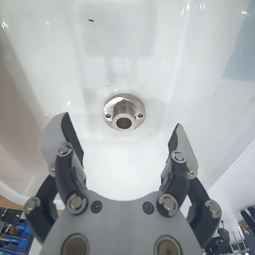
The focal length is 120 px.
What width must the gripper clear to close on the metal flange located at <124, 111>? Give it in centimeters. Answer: 5.5 cm
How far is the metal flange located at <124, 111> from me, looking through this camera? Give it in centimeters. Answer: 14.0 cm
